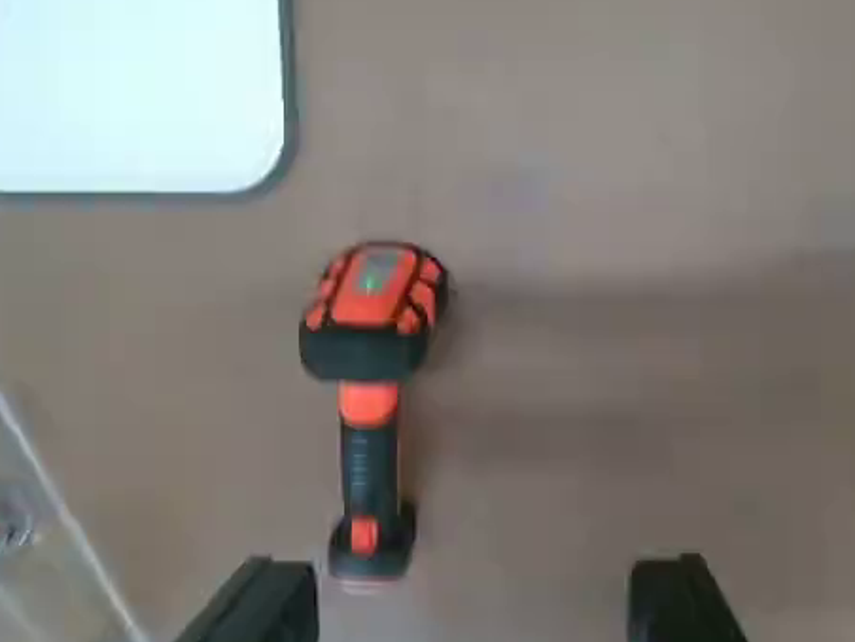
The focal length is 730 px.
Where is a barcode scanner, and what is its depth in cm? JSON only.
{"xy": [369, 324], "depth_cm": 37.9}
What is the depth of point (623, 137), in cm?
44.5
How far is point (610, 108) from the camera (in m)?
0.442
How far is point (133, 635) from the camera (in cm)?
51.5
